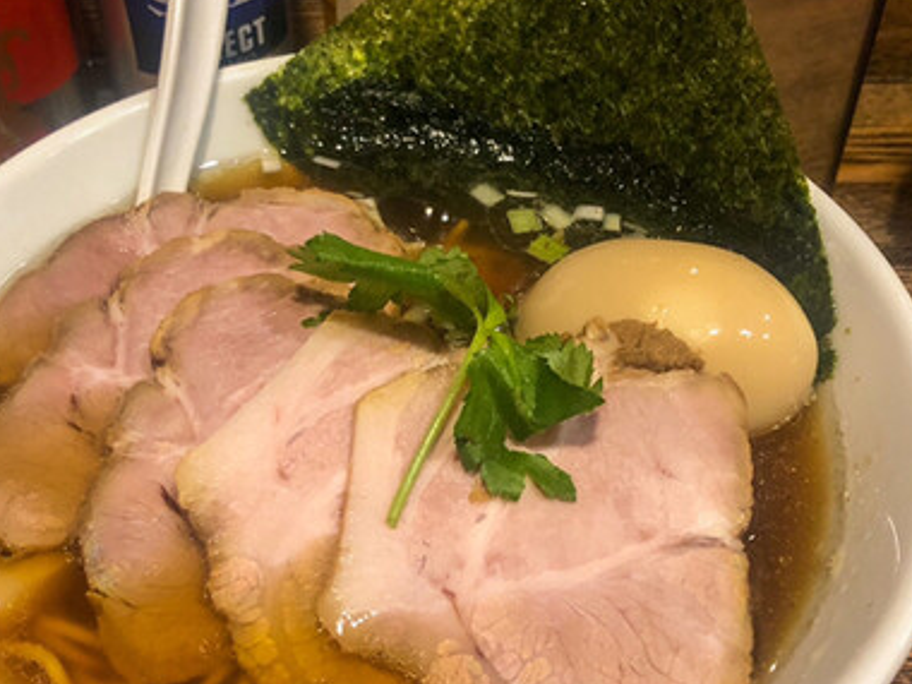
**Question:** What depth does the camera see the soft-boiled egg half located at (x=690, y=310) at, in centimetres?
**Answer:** Depth: 34.6 centimetres.

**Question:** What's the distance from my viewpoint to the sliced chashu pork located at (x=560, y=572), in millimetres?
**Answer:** Around 308 millimetres.

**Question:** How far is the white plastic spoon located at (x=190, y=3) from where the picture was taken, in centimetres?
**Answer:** Somewhere near 39.0 centimetres.

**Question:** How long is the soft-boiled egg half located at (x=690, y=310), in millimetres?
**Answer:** It's 58 millimetres long.

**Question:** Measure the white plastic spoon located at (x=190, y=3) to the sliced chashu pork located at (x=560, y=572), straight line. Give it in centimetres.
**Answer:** About 16.7 centimetres.

